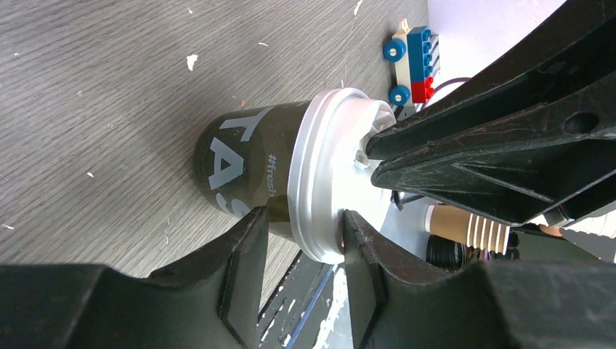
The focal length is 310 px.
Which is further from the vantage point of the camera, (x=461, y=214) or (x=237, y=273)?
(x=461, y=214)

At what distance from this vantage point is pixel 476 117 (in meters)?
0.14

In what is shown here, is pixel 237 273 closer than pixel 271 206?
Yes

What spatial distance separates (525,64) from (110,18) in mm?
185

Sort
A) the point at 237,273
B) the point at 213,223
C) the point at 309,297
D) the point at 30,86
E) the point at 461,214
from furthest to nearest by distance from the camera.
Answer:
the point at 461,214 → the point at 309,297 → the point at 213,223 → the point at 30,86 → the point at 237,273

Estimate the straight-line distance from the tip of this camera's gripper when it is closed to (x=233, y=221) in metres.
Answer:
0.09

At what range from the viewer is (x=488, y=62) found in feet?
2.01

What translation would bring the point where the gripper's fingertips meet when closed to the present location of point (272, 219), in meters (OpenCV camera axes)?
(-0.014, 0.002, -0.004)

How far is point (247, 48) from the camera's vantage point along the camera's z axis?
21.7 centimetres

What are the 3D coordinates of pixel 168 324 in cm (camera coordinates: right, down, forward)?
(-2.2, 2.4, 4.9)

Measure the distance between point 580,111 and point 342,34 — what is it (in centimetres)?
25.2

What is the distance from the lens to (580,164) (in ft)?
0.42

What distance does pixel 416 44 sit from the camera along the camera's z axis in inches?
15.68

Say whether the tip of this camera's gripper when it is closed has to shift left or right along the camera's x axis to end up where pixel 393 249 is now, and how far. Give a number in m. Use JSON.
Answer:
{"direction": "right", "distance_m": 0.028}

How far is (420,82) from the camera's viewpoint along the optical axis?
425 millimetres

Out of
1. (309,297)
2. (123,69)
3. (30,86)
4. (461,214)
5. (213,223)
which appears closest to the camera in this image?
(30,86)

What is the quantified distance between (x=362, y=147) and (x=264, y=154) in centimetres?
4.8

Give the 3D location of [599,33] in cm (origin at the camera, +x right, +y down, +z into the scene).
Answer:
(10.9, -5.4, 11.6)

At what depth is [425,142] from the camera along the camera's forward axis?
0.509 ft

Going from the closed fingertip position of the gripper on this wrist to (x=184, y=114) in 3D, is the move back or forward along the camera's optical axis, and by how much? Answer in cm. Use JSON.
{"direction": "forward", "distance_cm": 3.3}

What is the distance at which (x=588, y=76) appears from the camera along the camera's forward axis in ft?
0.42

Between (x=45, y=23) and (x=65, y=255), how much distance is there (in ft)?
0.32

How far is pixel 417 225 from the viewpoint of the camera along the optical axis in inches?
25.87

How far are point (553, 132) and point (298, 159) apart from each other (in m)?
0.10

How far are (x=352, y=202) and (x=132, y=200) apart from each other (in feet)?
0.37

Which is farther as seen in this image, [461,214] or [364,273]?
[461,214]

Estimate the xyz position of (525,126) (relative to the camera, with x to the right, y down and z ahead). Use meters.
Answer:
(0.084, -0.019, 0.120)
